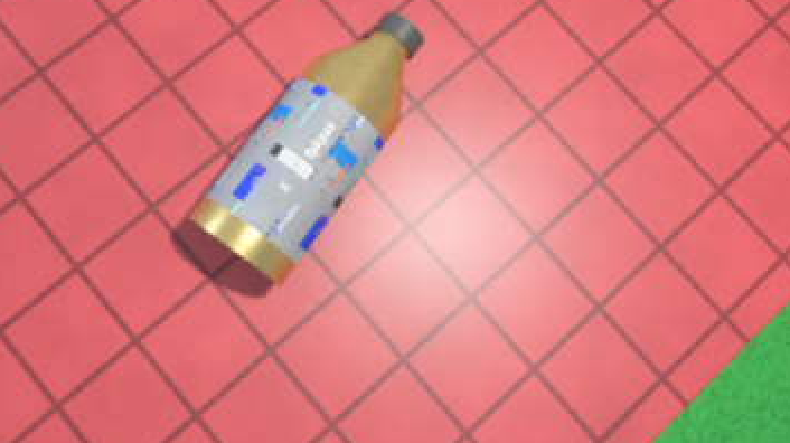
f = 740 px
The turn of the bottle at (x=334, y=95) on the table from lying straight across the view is 55°.
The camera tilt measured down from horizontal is 80°.
